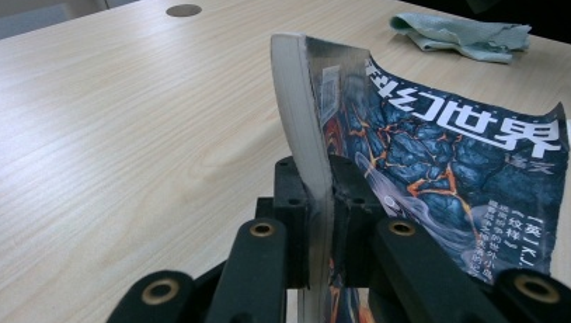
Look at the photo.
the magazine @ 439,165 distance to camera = 8.3 in.
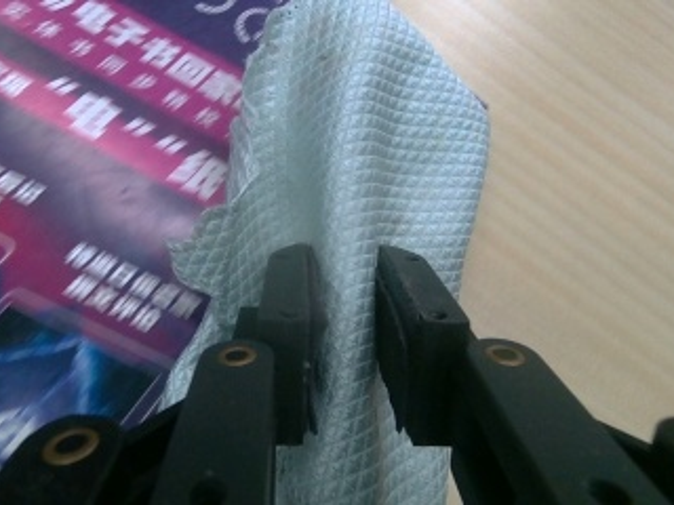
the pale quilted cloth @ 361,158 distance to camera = 3.7 in.
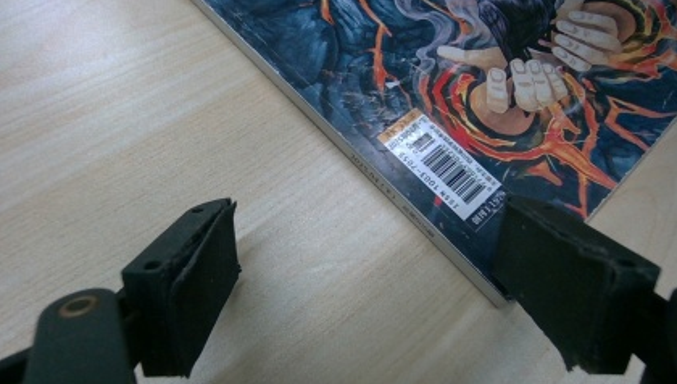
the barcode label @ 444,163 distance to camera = 4.5 in.
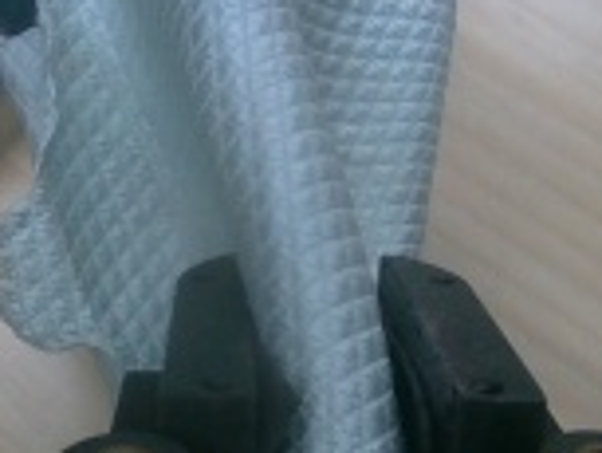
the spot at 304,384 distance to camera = 3.3 in.
